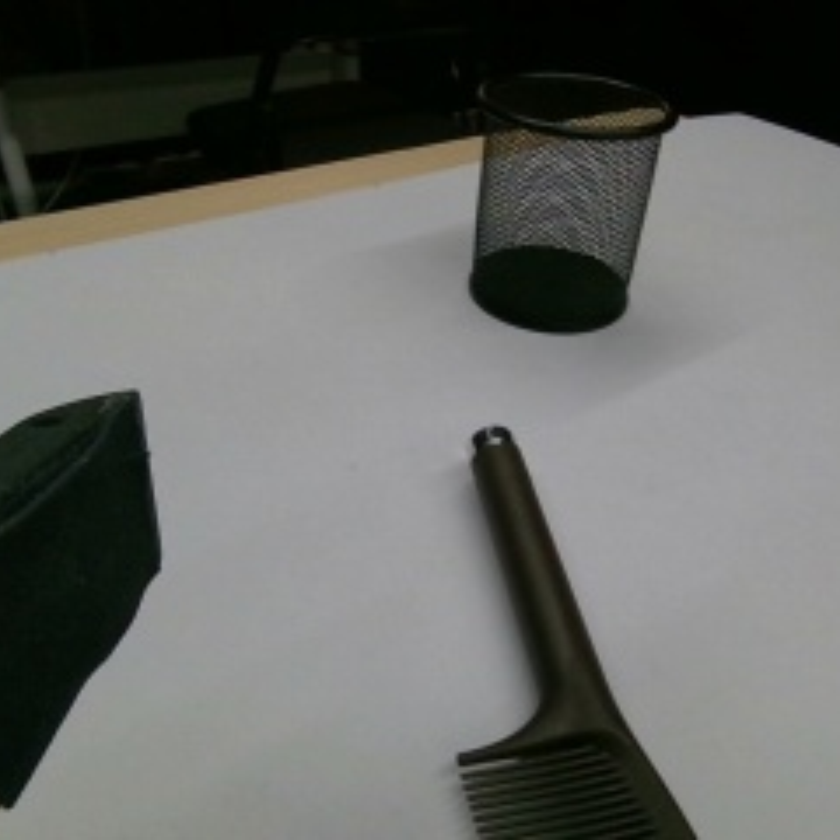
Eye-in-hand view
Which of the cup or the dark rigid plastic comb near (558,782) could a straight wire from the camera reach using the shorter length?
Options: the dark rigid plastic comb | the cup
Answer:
the dark rigid plastic comb
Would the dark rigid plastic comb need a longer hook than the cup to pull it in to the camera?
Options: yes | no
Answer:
no
